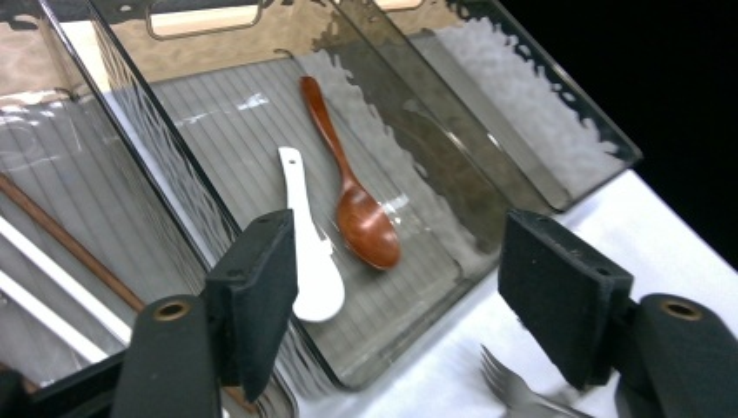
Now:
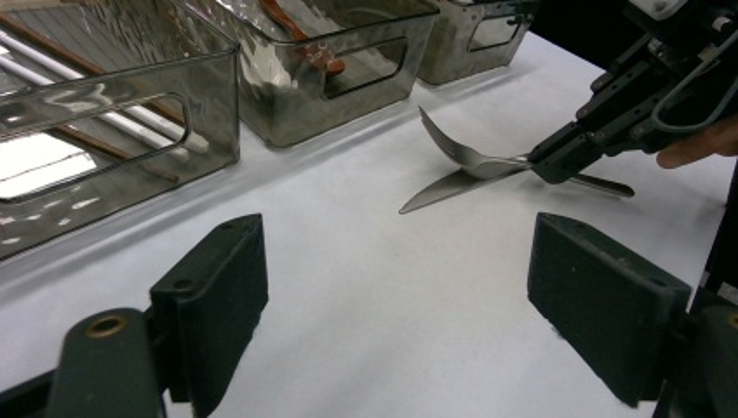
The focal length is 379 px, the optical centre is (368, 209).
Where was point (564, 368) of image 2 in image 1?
out of view
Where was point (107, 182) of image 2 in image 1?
out of view
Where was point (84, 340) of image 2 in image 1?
on the gripper
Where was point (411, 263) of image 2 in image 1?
out of view
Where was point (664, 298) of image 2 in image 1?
on the gripper
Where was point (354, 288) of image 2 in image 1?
out of view
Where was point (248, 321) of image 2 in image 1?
on the gripper
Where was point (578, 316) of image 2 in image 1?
on the gripper
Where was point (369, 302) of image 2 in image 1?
out of view
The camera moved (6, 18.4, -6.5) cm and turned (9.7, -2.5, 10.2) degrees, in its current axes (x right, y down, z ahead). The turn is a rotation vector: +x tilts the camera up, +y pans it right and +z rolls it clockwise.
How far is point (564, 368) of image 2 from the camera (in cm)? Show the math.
Same point in image 1: out of view, so can't triangulate
Depth ≈ 19.1 cm
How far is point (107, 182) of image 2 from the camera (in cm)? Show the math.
Same point in image 1: out of view, so can't triangulate
Depth ≈ 18.1 cm
